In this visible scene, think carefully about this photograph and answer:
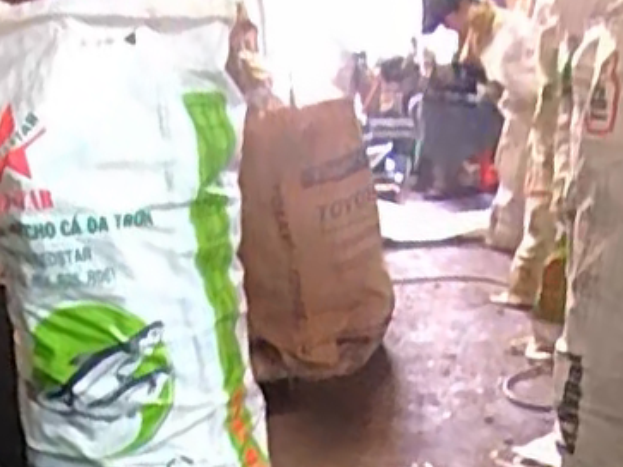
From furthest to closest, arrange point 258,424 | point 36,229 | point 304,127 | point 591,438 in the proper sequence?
point 304,127 → point 591,438 → point 258,424 → point 36,229

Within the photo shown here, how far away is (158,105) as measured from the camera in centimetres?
141.5

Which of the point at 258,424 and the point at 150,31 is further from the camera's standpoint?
the point at 258,424

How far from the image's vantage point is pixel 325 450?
265.9cm

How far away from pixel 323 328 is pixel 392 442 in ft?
1.65

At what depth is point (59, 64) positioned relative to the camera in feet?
4.61

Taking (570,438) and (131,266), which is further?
(570,438)

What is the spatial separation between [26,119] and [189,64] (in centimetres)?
23.3

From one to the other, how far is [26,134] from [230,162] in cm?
29.6

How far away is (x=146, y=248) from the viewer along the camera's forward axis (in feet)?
4.58

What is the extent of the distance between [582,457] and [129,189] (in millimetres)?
923

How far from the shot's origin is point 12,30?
144.0 cm

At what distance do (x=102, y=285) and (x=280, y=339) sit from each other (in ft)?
4.22

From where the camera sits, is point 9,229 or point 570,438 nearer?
point 9,229

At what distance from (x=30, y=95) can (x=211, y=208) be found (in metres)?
0.30

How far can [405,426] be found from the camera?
7.161ft

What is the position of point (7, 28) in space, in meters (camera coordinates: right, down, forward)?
(-0.433, -0.292, 1.450)

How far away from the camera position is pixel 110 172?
1462 mm

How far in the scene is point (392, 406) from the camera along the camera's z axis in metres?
2.40

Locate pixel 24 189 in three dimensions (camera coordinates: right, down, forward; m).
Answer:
(-0.388, -0.060, 1.368)

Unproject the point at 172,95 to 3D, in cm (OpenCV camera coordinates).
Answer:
(-19.1, -18.9, 140.6)

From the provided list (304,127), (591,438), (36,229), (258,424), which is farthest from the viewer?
(304,127)

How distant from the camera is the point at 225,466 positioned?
1477 millimetres
